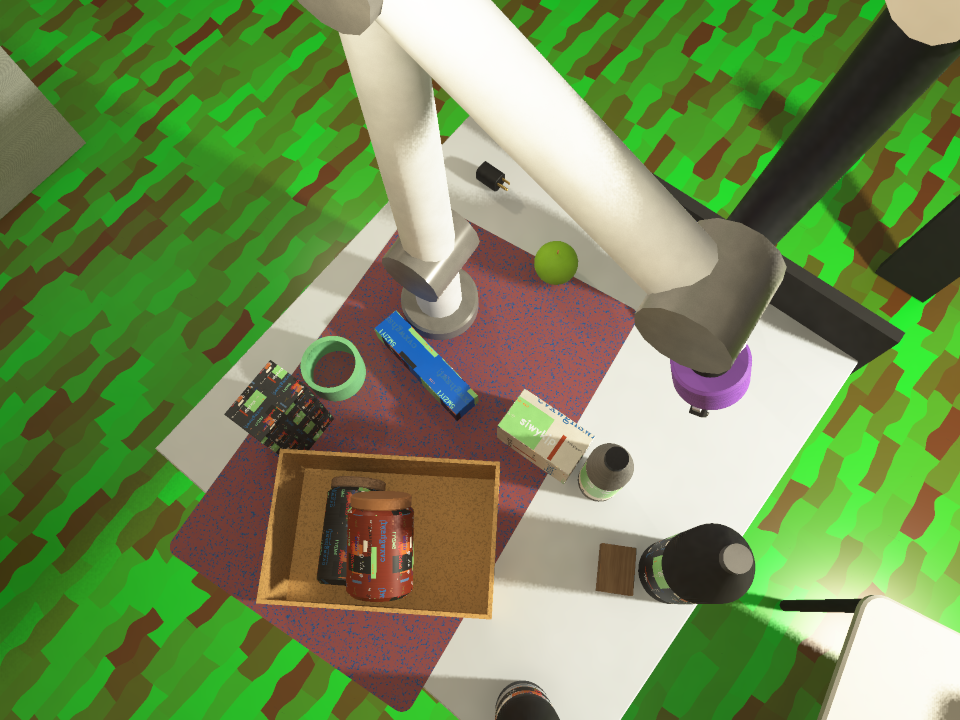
Does the gap between the lens and the charger at column 491, row 177 exceed 50 cm?
=> yep
Tell me how far into the scene the bottle at column 605, row 472 sits, measured from the camera. (Unit: cm)
=> 92.9 cm from the camera.
At what distance from the camera does the spot at column 475, row 602 appear in cm?
=> Looks like 101.9 cm.
